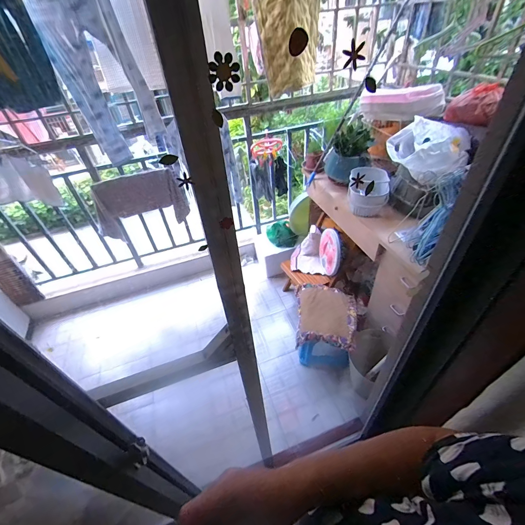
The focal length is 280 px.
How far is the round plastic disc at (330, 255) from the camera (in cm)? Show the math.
Edge pixels: (330, 228), (330, 277)
Actual size ≈ 30.8 cm
Size in pixels = 277 − 228 = 49 px
Distance = focal length × actual size ÷ size in pixels = 280 × 30.8 ÷ 49 = 176.0 cm
